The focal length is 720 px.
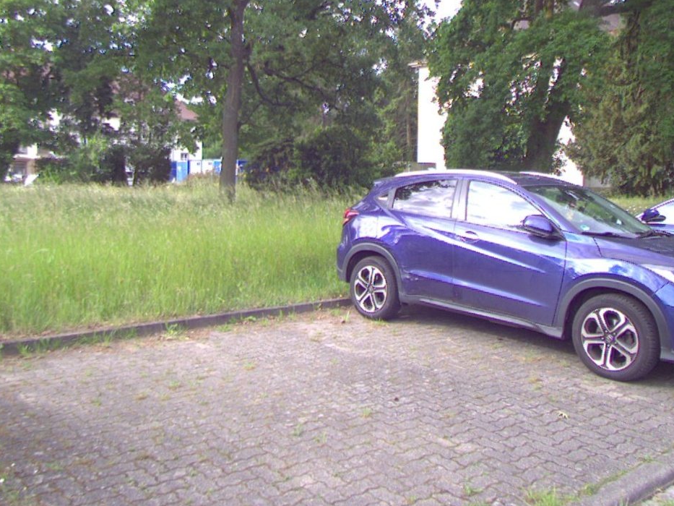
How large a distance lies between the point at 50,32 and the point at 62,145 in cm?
891

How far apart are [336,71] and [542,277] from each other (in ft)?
76.2

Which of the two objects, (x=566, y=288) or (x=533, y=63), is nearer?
(x=566, y=288)

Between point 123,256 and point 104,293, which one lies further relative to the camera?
point 123,256

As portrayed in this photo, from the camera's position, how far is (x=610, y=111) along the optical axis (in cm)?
4335

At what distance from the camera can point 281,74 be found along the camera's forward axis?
26.9 m

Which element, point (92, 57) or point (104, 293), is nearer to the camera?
point (104, 293)

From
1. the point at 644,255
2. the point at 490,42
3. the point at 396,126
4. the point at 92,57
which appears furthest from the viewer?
the point at 396,126

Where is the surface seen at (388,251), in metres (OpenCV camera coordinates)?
(0.53, -0.01, 7.66)

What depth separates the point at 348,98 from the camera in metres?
30.2

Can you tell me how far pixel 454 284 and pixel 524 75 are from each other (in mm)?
19545

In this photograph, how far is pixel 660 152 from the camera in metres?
42.1

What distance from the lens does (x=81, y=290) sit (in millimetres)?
6861

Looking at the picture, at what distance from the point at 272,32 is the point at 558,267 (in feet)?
48.1

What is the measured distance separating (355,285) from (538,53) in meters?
19.4

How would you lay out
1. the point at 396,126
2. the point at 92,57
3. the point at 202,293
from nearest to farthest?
the point at 202,293, the point at 92,57, the point at 396,126

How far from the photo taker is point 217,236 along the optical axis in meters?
8.71

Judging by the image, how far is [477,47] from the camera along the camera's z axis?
102 feet

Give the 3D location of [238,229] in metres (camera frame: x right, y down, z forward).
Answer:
(-1.33, -0.30, 9.52)

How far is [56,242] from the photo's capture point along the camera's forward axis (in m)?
8.06

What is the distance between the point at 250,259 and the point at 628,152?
130 feet

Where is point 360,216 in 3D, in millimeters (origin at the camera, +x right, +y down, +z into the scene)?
(254, -388, 7914)

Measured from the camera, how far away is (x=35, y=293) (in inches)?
260
